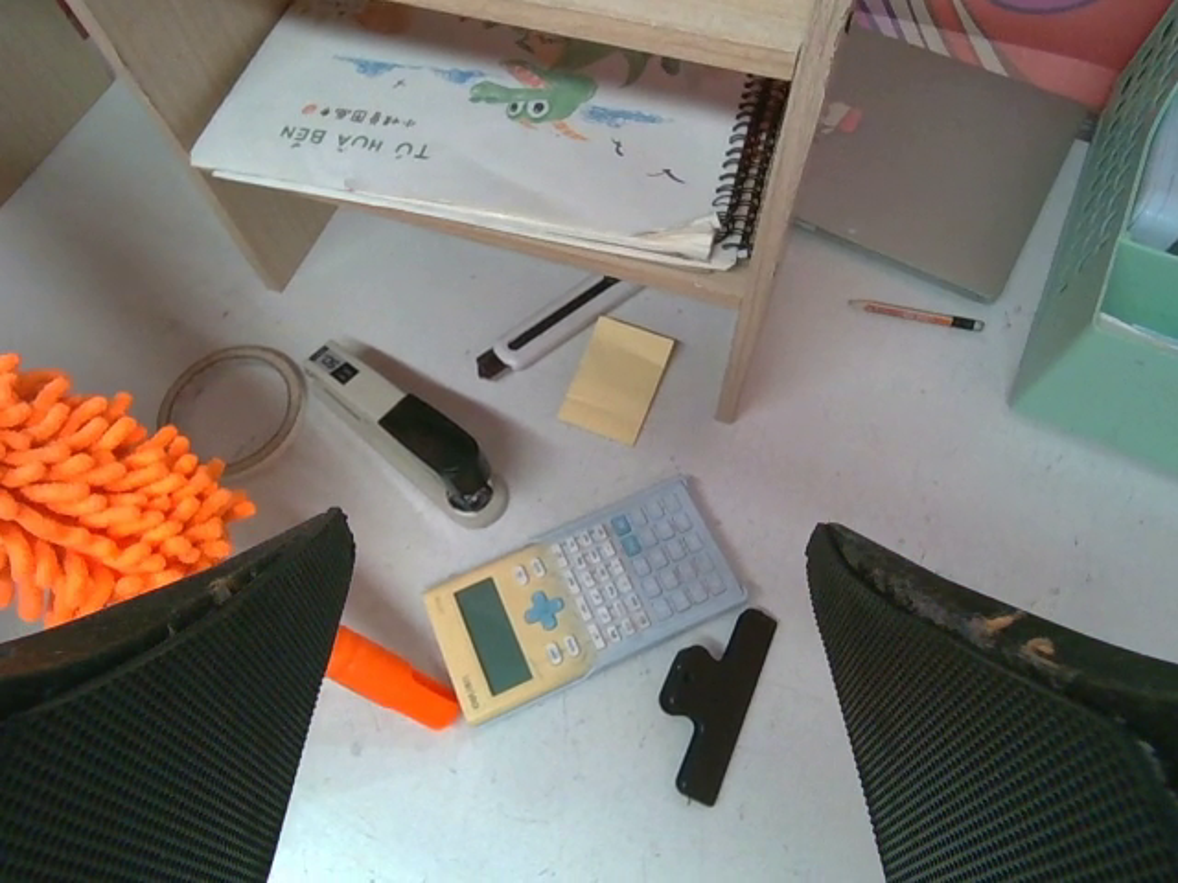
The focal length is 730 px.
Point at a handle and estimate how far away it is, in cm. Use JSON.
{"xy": [361, 666], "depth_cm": 34.5}
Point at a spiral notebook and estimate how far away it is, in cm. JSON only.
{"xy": [558, 138], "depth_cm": 36.7}
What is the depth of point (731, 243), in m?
0.341
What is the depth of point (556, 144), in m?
0.366
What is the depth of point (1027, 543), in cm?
41.2
